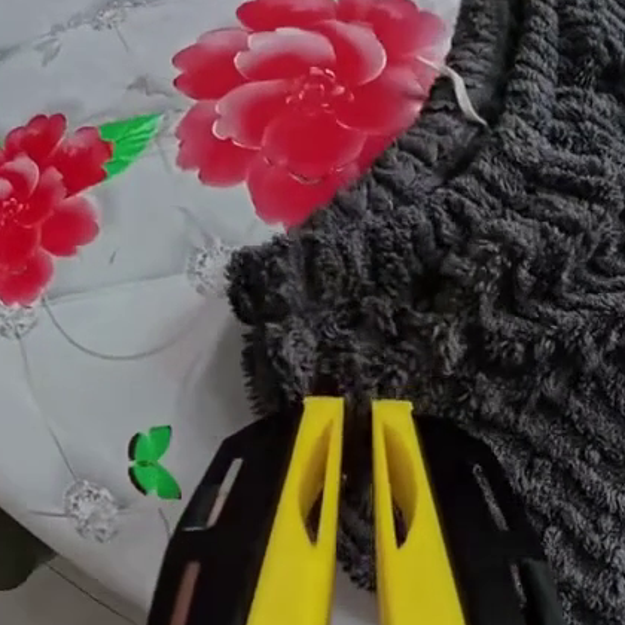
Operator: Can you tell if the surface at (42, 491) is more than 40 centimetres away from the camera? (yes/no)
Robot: no
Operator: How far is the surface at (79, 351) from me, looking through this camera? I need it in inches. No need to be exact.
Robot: Close to 8 inches.
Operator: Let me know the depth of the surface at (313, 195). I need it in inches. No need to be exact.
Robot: It's 9 inches away.
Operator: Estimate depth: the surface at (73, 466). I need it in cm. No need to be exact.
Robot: I'd estimate 19 centimetres.
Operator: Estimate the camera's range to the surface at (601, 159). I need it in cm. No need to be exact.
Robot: Estimated at 20 centimetres.
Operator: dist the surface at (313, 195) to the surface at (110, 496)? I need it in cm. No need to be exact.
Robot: Somewhere around 19 centimetres.
